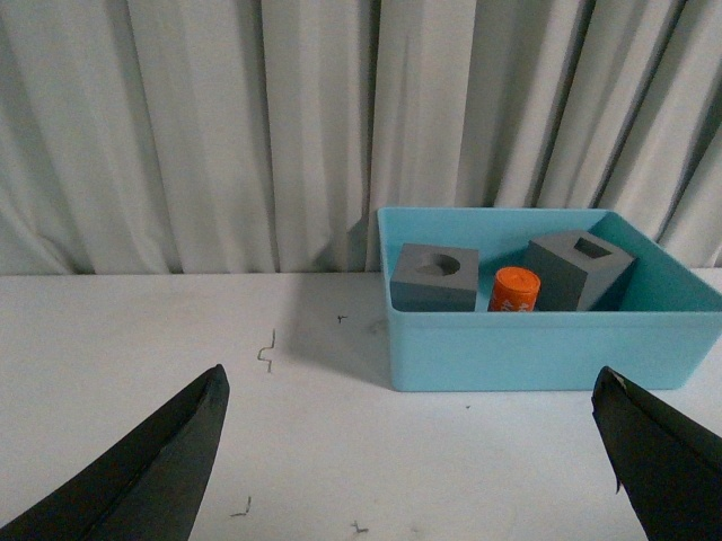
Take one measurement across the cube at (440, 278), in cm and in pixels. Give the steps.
Real size ≈ 8.6 cm
Endpoints: (393, 276), (477, 280)
Apparent size = sqrt((477 - 393)^2 + (280 - 276)^2) = 84 px
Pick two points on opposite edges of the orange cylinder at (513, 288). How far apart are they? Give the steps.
Real size ≈ 4.5 cm
Endpoints: (493, 288), (538, 290)
Apparent size = sqrt((538 - 493)^2 + (290 - 288)^2) = 45 px
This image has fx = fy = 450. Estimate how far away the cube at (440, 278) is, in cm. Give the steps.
Depth = focal length * real size / apparent size = 450 * 8.6 / 84 = 46.1 cm
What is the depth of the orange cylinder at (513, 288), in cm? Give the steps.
Depth = focal length * real size / apparent size = 450 * 4.5 / 45 = 45.0 cm
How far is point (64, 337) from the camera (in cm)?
51.3
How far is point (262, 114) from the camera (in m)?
0.515
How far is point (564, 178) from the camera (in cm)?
57.6
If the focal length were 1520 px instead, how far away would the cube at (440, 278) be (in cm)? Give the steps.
Depth = focal length * real size / apparent size = 1520 * 8.6 / 84 = 155.6 cm
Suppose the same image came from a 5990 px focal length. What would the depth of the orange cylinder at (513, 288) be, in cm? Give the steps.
Depth = focal length * real size / apparent size = 5990 * 4.5 / 45 = 599.0 cm
